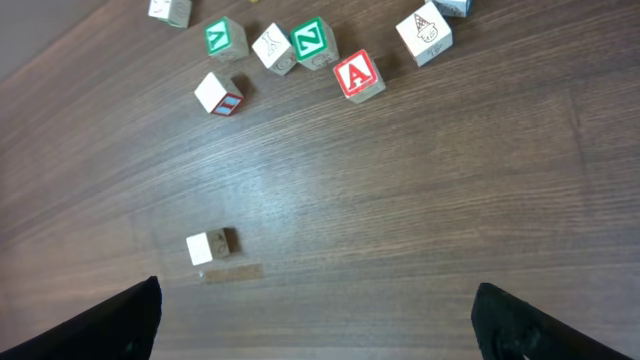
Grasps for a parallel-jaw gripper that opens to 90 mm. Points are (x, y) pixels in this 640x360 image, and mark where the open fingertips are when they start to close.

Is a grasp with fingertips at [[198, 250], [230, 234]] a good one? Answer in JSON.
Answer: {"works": true}

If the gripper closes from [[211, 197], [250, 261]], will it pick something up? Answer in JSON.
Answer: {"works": false, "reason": "slips"}

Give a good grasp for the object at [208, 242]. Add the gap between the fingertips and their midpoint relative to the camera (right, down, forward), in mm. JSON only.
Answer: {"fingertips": [[208, 210], [221, 277]], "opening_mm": 76, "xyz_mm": [-113, 72, 359]}

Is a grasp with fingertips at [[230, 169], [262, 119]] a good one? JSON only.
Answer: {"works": false, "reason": "misses"}

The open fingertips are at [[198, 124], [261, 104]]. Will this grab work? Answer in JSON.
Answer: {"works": false, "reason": "slips"}

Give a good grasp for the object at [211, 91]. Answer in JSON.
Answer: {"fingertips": [[220, 69], [223, 126]]}

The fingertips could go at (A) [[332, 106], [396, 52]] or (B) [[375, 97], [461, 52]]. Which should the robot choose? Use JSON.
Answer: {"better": "A", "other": "finger_hits_object"}

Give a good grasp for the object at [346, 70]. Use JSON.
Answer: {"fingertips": [[337, 95], [390, 64]]}

